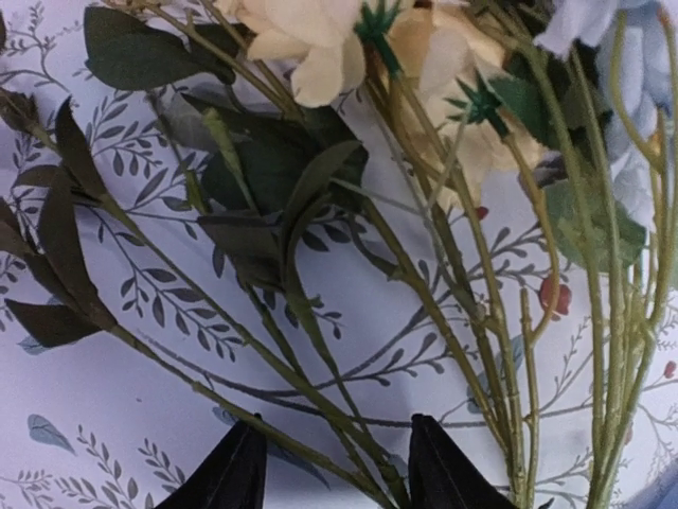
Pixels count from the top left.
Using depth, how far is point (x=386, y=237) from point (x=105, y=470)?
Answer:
12.2cm.
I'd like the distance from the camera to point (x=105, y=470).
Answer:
8.8cm.
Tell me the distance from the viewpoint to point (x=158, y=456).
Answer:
9.1cm.
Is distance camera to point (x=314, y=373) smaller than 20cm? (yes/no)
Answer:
Yes.
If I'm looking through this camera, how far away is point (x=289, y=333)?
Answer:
10.2cm.
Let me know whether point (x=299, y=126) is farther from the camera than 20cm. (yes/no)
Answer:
No.
